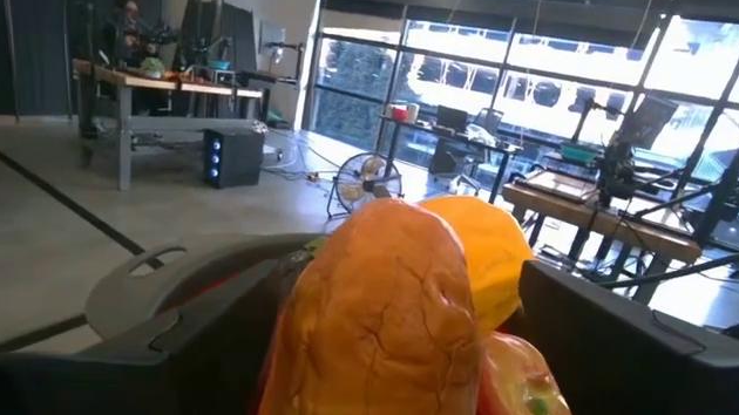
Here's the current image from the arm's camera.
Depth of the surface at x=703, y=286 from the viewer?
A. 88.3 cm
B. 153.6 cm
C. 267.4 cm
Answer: C
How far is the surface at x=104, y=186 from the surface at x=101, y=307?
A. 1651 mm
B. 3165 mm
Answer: B
